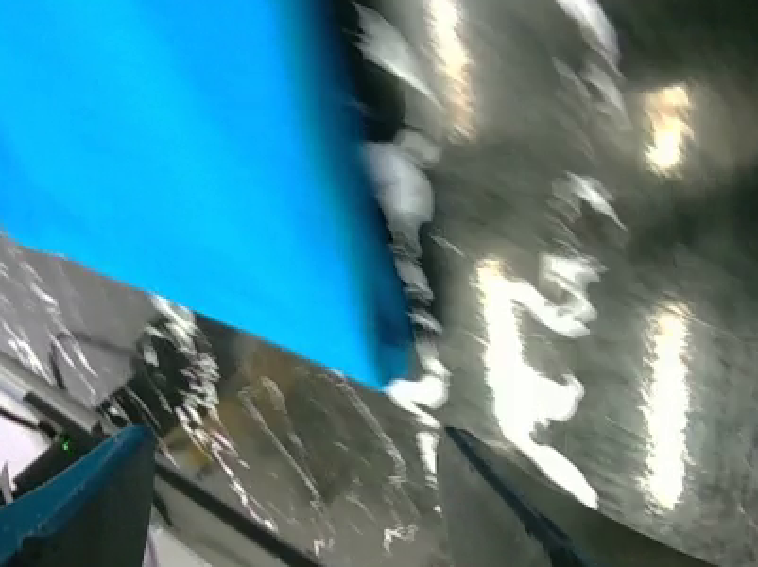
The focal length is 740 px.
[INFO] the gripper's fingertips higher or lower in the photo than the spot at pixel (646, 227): lower
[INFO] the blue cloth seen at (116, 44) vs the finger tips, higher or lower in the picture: higher
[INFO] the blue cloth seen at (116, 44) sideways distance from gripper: left 4.3cm
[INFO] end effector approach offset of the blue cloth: 8.9cm
